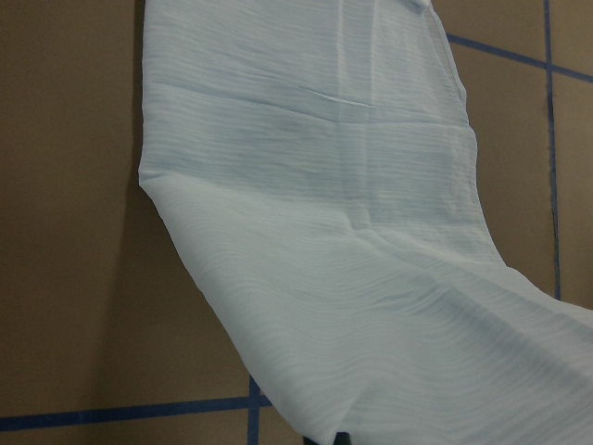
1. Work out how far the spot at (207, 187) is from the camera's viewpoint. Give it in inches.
Depth: 14.7 in.
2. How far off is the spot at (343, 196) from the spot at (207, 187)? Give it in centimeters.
About 13.7 cm.
